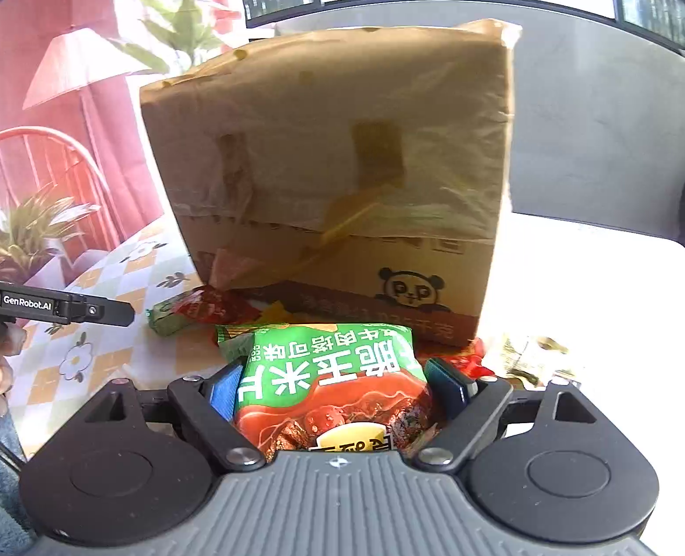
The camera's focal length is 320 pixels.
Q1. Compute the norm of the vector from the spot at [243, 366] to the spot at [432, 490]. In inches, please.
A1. 3.6

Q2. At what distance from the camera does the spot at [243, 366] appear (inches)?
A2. 4.7

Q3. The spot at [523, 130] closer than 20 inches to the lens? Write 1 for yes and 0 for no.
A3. 0

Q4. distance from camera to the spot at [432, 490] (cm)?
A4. 4.6

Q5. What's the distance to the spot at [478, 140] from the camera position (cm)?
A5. 14.7

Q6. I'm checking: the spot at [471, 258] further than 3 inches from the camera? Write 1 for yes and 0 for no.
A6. 1

